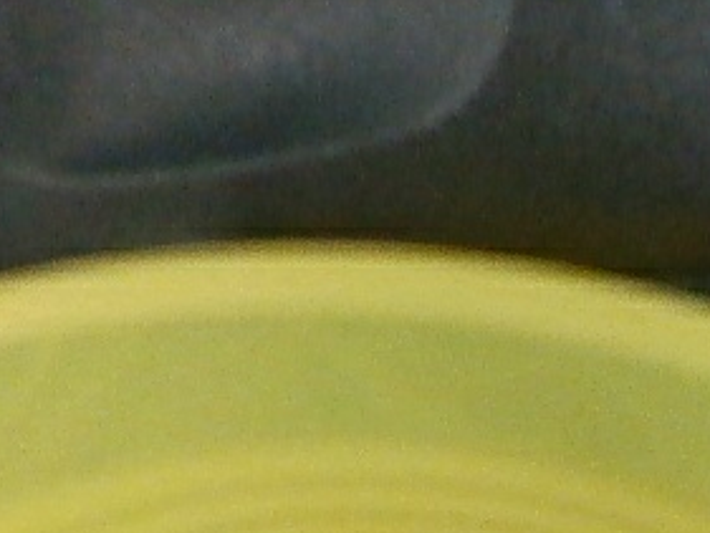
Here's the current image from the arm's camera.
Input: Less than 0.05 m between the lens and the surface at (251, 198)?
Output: Nope
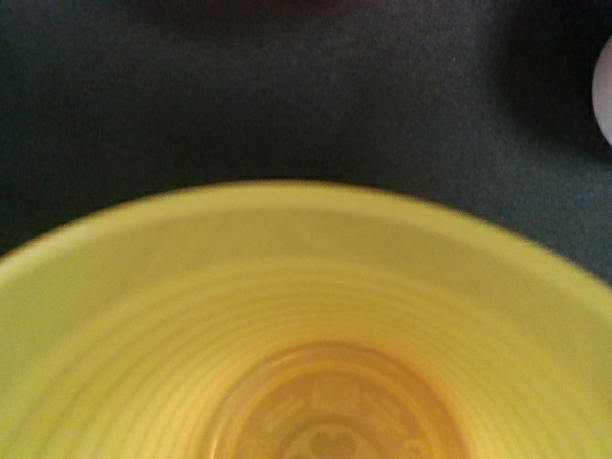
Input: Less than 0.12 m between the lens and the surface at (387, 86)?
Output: Nope
